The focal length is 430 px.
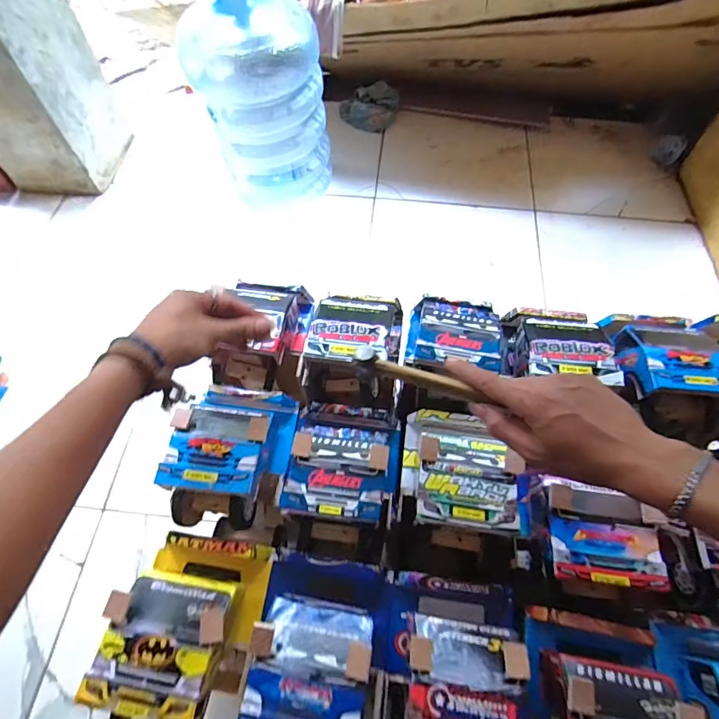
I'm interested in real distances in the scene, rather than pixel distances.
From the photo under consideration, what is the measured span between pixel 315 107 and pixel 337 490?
77.3cm

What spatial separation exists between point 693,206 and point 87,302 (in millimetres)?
1448

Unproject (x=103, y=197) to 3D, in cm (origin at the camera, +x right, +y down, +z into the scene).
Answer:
(-65.3, -41.3, 110.5)

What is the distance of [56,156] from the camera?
101.8 centimetres

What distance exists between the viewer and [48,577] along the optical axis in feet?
2.262

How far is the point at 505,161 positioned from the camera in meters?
1.133

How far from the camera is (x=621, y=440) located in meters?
0.314

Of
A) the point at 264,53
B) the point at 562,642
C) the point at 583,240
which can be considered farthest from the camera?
the point at 583,240

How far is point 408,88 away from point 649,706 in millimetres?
1461

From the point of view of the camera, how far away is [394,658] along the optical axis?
44.2 cm

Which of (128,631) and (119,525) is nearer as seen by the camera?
(128,631)

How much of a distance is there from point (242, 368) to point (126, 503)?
0.409 meters

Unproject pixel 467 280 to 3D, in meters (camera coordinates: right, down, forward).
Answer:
(0.243, -0.177, 0.974)

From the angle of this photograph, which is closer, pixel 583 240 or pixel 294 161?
pixel 294 161

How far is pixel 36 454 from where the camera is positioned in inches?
10.36

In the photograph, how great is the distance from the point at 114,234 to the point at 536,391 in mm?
1071

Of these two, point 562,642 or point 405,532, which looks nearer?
point 562,642

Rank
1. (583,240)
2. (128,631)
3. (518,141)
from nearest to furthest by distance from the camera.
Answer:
(128,631), (583,240), (518,141)

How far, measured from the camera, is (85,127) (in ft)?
3.384

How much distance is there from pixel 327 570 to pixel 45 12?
1.174 metres

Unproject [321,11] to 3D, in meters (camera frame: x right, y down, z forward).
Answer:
(-0.072, -0.659, 0.820)

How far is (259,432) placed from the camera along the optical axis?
1.544ft

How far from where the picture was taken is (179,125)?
1232 mm
